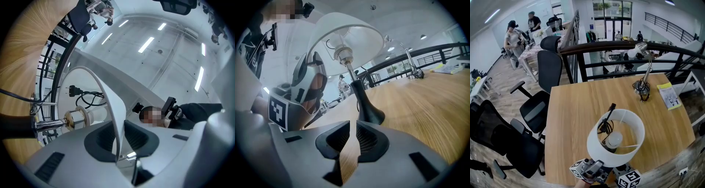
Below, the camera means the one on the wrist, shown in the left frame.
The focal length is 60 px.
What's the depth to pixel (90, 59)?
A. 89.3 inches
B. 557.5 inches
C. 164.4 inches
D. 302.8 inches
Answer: A.
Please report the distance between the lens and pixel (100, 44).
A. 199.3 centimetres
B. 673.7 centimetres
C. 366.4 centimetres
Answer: C.
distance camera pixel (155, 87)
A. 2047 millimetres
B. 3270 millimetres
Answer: A.
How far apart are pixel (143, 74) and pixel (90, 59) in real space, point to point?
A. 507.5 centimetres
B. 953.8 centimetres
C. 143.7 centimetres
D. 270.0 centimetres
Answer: D.
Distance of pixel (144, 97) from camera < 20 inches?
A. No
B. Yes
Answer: A.
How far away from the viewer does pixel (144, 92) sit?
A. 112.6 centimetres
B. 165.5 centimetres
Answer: A.
